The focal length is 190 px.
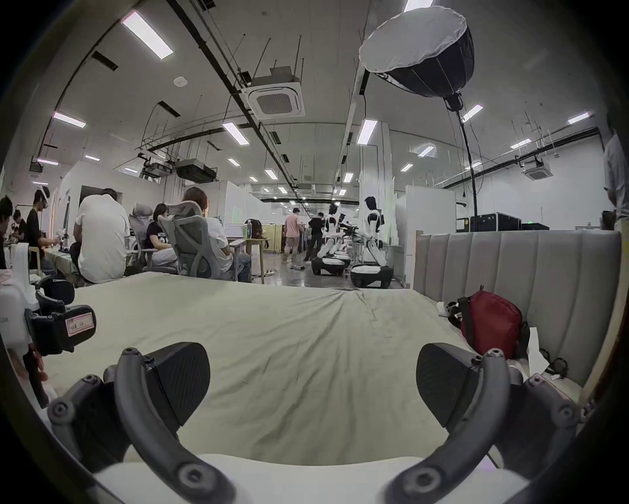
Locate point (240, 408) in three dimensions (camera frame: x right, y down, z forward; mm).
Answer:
(-132, 278, 238)

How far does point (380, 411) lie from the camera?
9.67 inches

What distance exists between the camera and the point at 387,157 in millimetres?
4626

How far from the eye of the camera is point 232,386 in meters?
0.291

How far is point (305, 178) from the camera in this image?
7.753 metres

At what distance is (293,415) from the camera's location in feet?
0.794

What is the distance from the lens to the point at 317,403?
274 mm

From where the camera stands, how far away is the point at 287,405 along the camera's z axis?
0.265 m

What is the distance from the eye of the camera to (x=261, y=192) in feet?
25.271

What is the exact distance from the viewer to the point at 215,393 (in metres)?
0.261
